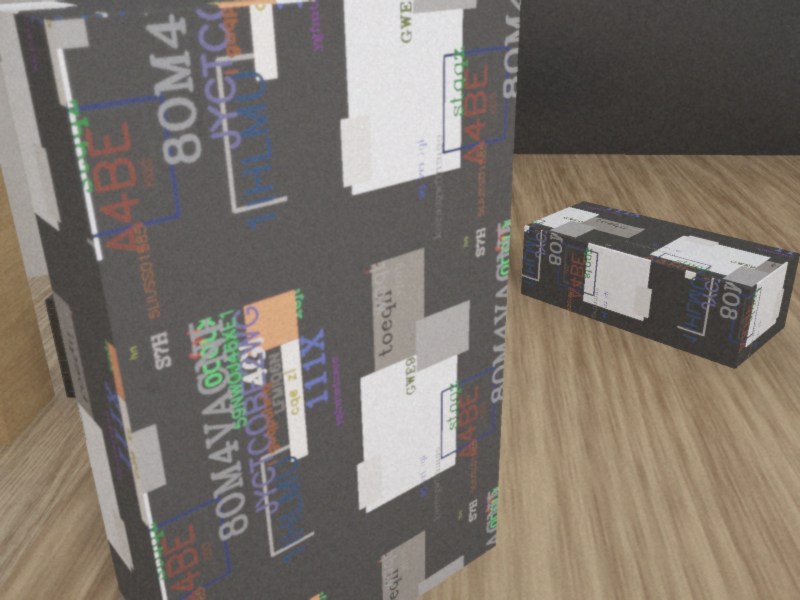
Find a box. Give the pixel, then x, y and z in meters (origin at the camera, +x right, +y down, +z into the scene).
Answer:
(660, 279), at (0.201, -0.016, 0.608)

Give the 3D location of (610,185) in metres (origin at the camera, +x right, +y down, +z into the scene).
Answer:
(0.269, -0.146, 1.009)

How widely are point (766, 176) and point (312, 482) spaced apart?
912 millimetres

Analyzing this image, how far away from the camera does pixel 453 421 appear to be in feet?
1.20

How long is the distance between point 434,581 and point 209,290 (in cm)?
21.5

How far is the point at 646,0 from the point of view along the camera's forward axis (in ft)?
3.46

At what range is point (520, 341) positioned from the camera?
63.3 centimetres

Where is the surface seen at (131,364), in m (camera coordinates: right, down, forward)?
(-0.085, 0.020, 0.249)

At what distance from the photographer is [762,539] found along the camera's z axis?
1.396ft

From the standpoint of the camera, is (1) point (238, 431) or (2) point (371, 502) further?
(2) point (371, 502)

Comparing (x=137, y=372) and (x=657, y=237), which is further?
(x=657, y=237)

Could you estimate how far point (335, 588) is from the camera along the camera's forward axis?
0.35 m

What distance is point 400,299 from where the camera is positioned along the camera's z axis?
31.7 cm

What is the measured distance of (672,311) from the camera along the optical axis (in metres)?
0.61

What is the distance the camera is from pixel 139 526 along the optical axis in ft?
0.93

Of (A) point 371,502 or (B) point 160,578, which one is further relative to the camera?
(A) point 371,502

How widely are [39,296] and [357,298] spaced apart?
270.8cm

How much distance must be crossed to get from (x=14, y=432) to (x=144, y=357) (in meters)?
1.92
